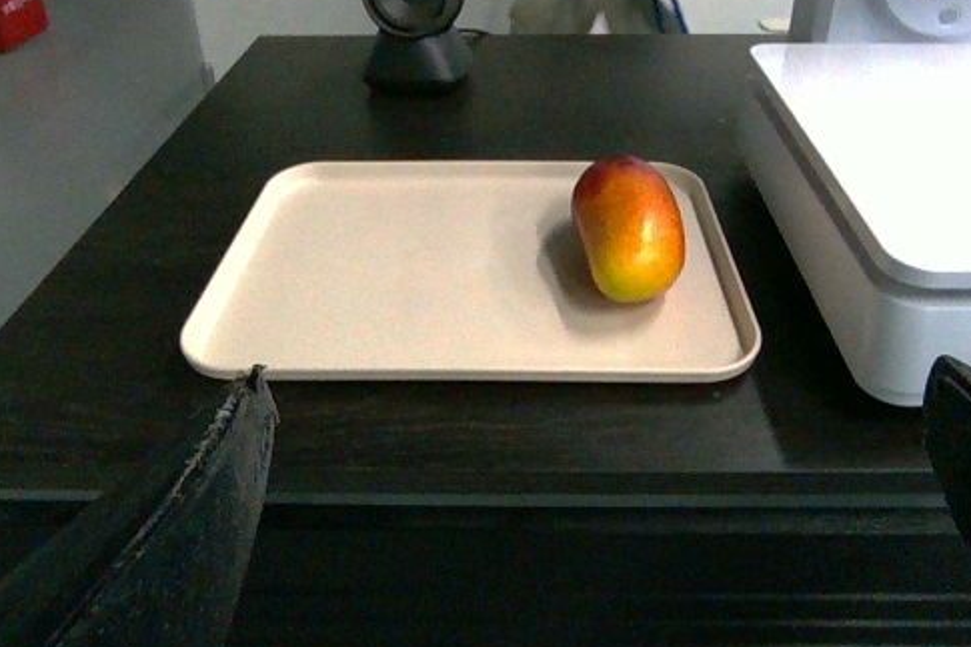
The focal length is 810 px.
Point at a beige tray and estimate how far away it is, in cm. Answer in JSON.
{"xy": [387, 277], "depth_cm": 48.5}
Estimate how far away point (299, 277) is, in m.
0.48
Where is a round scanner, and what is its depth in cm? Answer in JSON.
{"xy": [415, 13], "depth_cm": 71.1}
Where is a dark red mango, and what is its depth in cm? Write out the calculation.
Pixel: (625, 227)
Edges: (581, 243), (682, 214)
Size in the image = √((682 - 581)² + (243 - 214)²) = 105 px
True size ≈ 5.8 cm
Distance = focal length × true size / size in the image = 810 × 5.8 / 105 = 44.7 cm
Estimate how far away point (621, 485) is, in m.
0.37
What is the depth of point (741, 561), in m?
0.37
